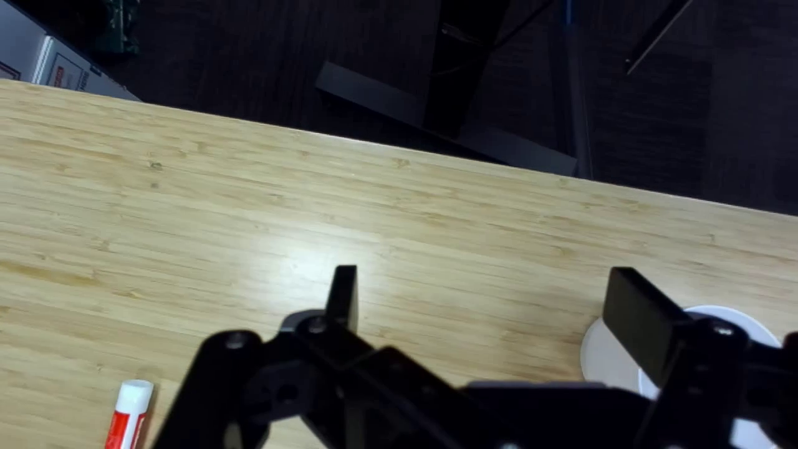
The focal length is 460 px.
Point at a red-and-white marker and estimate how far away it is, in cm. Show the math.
Position in the image: (128, 411)
Edges: (114, 411), (144, 419)
Size in the image = sqrt((144 - 114)^2 + (419 - 411)^2) = 31 px
Actual size: about 1.9 cm
Depth = focal length * actual size / size in the image = 460 * 1.9 / 31 = 28.2 cm
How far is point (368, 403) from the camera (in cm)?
9.1
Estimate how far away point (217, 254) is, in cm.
31.7
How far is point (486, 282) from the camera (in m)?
0.308
